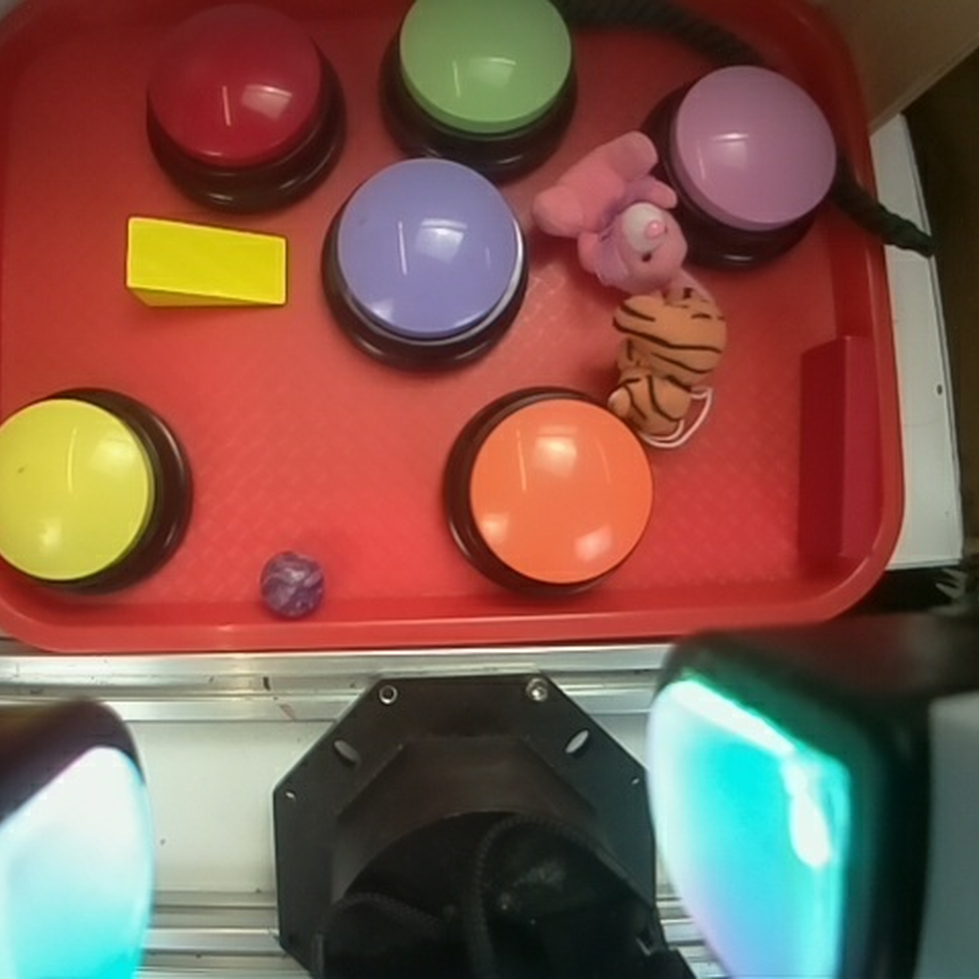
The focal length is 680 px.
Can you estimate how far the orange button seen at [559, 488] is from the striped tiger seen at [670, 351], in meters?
0.067 m

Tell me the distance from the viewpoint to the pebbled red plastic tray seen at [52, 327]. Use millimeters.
286 mm

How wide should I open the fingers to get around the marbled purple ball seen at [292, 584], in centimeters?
2.4 cm

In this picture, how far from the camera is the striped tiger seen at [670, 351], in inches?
10.0 in

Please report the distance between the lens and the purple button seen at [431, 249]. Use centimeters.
25.9 cm

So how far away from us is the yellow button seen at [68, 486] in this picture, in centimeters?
24.7 cm

